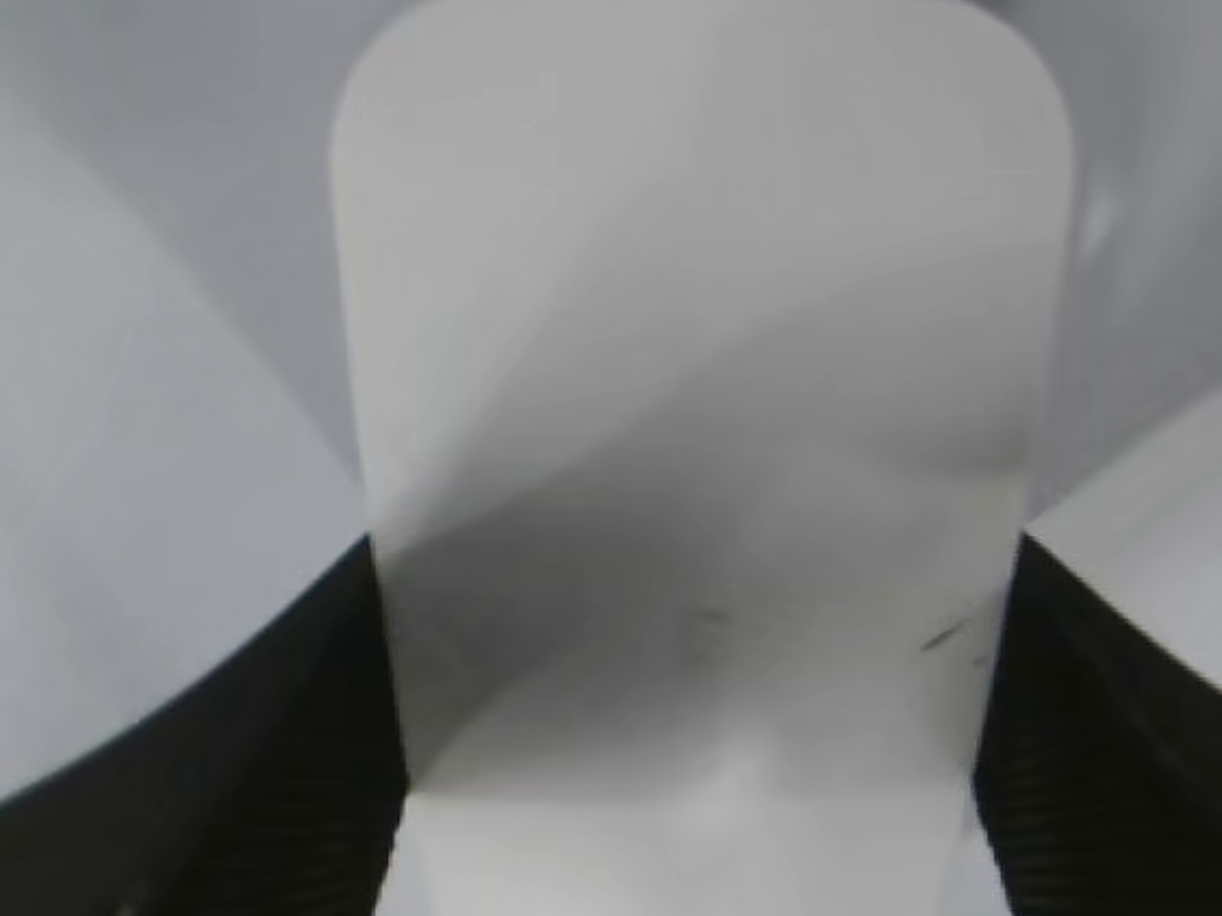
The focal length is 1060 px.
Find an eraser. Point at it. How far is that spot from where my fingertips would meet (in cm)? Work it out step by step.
Where the fingertips would meet: at (689, 593), depth ≈ 12.1 cm
Eraser: at (695, 322), depth ≈ 8.9 cm
Forward = object depth - fingertip depth = 8.9 - 12.1 = -3.2 cm
Right of the fingertips ≈ 0.1 cm
Down from the fingertips ≈ -2.9 cm
Straight-line distance = √(forward² + right² + down²) = √((-3.2)² + 0.1² + (-2.9)²) = 4.3 cm
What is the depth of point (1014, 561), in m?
0.103
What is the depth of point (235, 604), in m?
0.143
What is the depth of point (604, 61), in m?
0.083
